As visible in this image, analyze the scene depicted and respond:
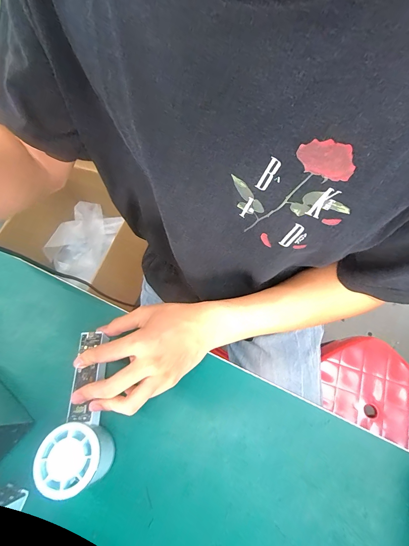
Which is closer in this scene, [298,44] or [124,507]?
[298,44]

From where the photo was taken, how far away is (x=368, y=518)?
277 millimetres

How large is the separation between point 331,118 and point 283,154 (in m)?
0.036

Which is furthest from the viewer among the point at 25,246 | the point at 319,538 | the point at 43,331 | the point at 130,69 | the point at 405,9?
the point at 25,246

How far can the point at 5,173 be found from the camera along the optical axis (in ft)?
0.918

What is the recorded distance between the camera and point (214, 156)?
0.738ft

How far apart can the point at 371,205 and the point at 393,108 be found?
68mm

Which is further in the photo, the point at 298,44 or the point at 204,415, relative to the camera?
the point at 204,415

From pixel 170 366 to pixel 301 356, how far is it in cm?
26.1

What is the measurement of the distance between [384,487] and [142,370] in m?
0.276

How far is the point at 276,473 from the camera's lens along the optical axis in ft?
0.969

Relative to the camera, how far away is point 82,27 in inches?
8.06

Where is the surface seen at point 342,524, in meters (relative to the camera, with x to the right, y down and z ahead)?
(0.136, 0.248, 0.276)

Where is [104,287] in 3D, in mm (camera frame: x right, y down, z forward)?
(-284, 42, 798)

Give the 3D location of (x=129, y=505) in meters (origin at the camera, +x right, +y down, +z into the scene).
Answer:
(-0.077, 0.237, 0.286)

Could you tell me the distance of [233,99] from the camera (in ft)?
0.583

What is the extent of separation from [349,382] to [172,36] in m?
0.675

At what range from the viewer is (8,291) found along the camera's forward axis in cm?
38.0

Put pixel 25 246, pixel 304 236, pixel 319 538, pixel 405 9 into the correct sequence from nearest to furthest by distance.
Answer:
pixel 405 9 < pixel 304 236 < pixel 319 538 < pixel 25 246

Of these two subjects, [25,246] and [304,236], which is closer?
[304,236]

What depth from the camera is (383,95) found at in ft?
0.495

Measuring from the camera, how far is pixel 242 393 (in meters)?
0.329

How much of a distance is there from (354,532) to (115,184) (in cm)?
47.4
